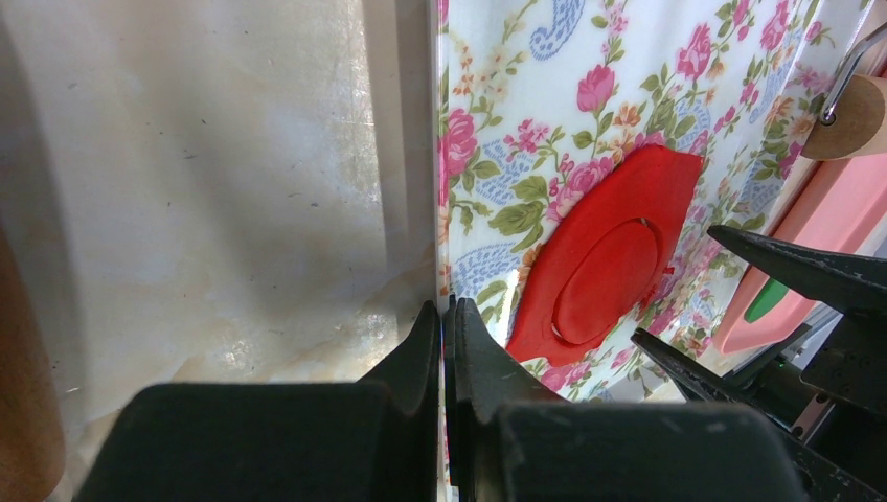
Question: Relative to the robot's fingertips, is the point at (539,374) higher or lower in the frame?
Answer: lower

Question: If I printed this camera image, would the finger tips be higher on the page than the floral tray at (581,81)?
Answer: no

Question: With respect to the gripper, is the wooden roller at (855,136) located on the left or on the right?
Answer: right

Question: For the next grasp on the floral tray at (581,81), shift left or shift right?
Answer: right

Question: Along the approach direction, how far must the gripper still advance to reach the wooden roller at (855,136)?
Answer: 93 mm

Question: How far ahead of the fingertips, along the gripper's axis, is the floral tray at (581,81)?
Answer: 44 mm

